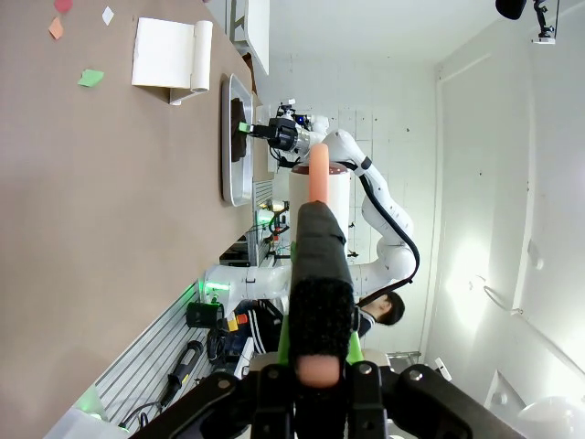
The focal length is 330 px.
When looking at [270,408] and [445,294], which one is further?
[445,294]

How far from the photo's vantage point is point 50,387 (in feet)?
0.718

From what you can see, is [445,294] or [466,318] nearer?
[466,318]

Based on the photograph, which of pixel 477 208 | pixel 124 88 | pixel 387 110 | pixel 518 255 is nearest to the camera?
pixel 124 88

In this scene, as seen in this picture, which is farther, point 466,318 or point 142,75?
point 466,318

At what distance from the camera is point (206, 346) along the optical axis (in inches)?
43.60

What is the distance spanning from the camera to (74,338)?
0.268 m

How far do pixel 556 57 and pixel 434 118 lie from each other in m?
2.543

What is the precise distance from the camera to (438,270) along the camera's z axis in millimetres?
4102

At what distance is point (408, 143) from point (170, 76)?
4223mm

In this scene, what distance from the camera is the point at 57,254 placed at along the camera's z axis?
253 millimetres

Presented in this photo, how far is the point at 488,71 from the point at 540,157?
3.763ft

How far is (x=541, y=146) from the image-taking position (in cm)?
186.3

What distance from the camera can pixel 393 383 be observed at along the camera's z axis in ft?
0.311

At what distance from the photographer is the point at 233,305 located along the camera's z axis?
1130 millimetres

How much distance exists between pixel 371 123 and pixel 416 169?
2.807ft

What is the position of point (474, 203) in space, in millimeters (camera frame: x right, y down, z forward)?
(1868, -214, 3056)

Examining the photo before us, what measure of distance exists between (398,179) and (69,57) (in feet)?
14.301

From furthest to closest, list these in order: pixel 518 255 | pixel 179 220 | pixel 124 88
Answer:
1. pixel 518 255
2. pixel 179 220
3. pixel 124 88

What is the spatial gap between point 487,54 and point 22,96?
3.416 m

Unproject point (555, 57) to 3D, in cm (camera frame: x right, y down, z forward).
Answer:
(177.5, -113.0, 152.2)

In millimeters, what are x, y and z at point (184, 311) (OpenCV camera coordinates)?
(-327, 262, 941)

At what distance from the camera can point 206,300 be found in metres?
1.052
